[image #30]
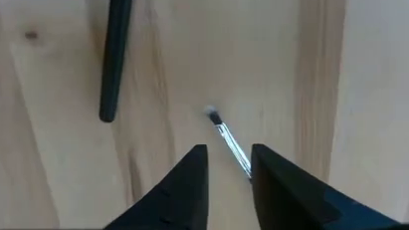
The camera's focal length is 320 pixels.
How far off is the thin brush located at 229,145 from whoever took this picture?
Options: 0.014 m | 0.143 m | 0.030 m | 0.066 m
0.143 m

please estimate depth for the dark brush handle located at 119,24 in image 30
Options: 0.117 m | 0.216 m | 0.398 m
0.117 m

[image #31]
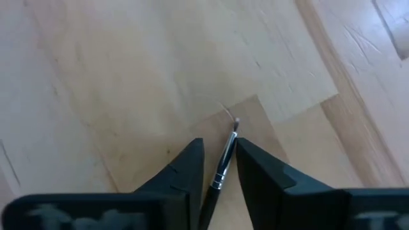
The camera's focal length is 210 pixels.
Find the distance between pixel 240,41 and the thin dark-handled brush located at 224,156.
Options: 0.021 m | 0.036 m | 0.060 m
0.060 m

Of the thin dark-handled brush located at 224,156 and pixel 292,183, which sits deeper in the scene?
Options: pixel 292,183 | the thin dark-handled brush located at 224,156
the thin dark-handled brush located at 224,156

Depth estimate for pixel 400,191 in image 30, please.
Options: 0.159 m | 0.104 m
0.159 m

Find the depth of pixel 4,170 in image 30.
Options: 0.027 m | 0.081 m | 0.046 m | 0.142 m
0.142 m

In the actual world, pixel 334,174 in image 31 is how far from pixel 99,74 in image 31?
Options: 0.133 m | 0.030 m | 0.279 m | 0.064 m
0.133 m

